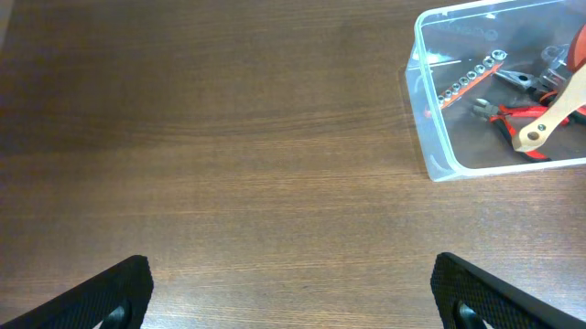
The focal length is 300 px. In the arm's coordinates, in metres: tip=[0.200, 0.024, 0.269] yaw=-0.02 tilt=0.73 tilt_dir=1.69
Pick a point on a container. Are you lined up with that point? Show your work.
Container: at (462, 31)
Going straight down, the gripper lands at: (320, 253)
Gap right in the picture ≈ 0.173 m
Gap up in the picture ≈ 0.254 m
Picture right, in the arm's axes = (cos(yaw), sin(yaw)) = (cos(-0.02), sin(-0.02)) = (1.000, -0.020)
Picture up, in the arm's axes = (-sin(yaw), cos(yaw)) = (0.020, 1.000)
Move = gap right × picture right + gap up × picture up = 0.173 × (1.000, -0.020) + 0.254 × (0.020, 1.000) = (0.178, 0.251) m
Target = tip + move = (0.200, 0.024) + (0.178, 0.251) = (0.378, 0.275) m
Distance to move = √(0.178² + 0.251²) = 0.308 m
Lined up (within 0.02 m)? 0.308 ≥ 0.02, so no
